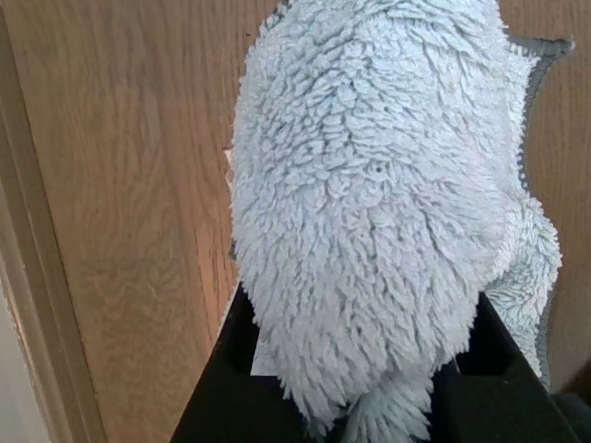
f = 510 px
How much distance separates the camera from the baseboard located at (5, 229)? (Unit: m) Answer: 0.43 m
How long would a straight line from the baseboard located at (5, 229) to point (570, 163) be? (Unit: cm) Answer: 50 cm
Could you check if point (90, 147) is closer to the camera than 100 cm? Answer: Yep
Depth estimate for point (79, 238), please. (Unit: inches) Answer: 20 in
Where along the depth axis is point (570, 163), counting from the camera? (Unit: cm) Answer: 47 cm
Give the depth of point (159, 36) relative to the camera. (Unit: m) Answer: 0.44 m
